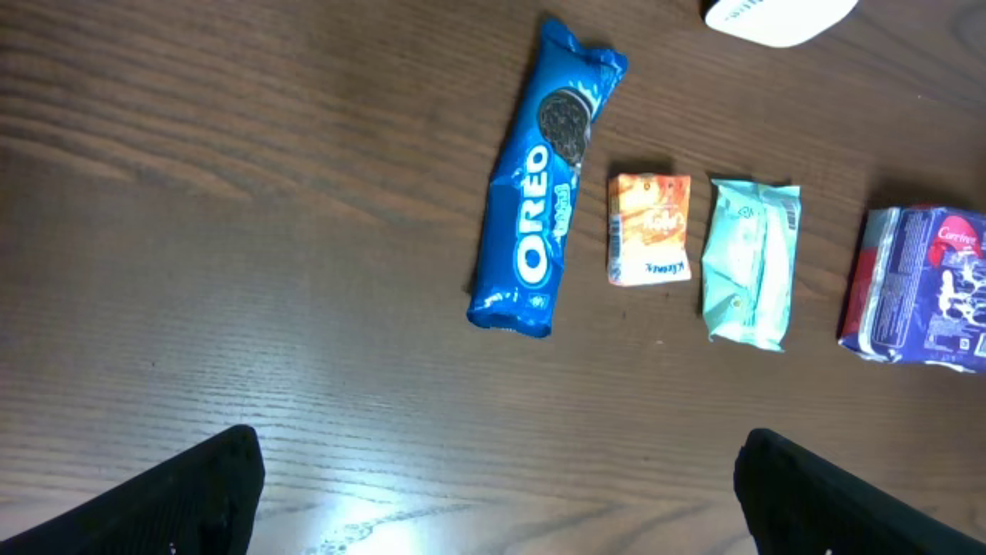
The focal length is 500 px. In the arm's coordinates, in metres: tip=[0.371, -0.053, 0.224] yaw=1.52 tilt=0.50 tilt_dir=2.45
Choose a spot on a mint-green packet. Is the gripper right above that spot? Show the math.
Mint-green packet: pixel (747, 259)
Spot straight below the gripper: (381, 310)
Offset right in the image ≈ 0.256 m
Offset up in the image ≈ 0.033 m
Image right, in the arm's axes = (cos(yaw), sin(yaw)) = (cos(1.52), sin(1.52)) = (0.051, 0.999)
Image up, in the arm's axes = (-sin(yaw), cos(yaw)) = (-0.999, 0.051)
Move = offset right * image right + offset up * image up = 0.256 * (0.051, 0.999) + 0.033 * (-0.999, 0.051) = (-0.020, 0.257) m
New position = tip + move = (0.371, -0.053) + (-0.020, 0.257) = (0.351, 0.204) m
Length of the move = sqrt((-0.020)^2 + 0.257^2) = 0.258 m
Lined up (within 0.02 m)? 0.258 >= 0.02, so no
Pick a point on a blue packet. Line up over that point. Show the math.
Blue packet: pixel (576, 77)
Spot straight below the gripper: (381, 310)
Offset right in the image ≈ 0.115 m
Offset up in the image ≈ 0.145 m
Image right, in the arm's axes = (cos(yaw), sin(yaw)) = (cos(1.52), sin(1.52)) = (0.051, 0.999)
Image up, in the arm's axes = (-sin(yaw), cos(yaw)) = (-0.999, 0.051)
Move = offset right * image right + offset up * image up = 0.115 * (0.051, 0.999) + 0.145 * (-0.999, 0.051) = (-0.139, 0.122) m
New position = tip + move = (0.371, -0.053) + (-0.139, 0.122) = (0.232, 0.069) m
Length of the move = sqrt((-0.139)^2 + 0.122^2) = 0.185 m
Lined up before moving (within 0.02 m)? 0.185 >= 0.02, so no
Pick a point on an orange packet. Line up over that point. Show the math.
Orange packet: pixel (649, 198)
Spot straight below the gripper: (381, 310)
Offset right in the image ≈ 0.169 m
Offset up in the image ≈ 0.074 m
Image right, in the arm's axes = (cos(yaw), sin(yaw)) = (cos(1.52), sin(1.52)) = (0.051, 0.999)
Image up, in the arm's axes = (-sin(yaw), cos(yaw)) = (-0.999, 0.051)
Move = offset right * image right + offset up * image up = 0.169 * (0.051, 0.999) + 0.074 * (-0.999, 0.051) = (-0.065, 0.173) m
New position = tip + move = (0.371, -0.053) + (-0.065, 0.173) = (0.306, 0.120) m
Length of the move = sqrt((-0.065)^2 + 0.173^2) = 0.185 m
Lined up before moving (within 0.02 m)? 0.185 >= 0.02, so no
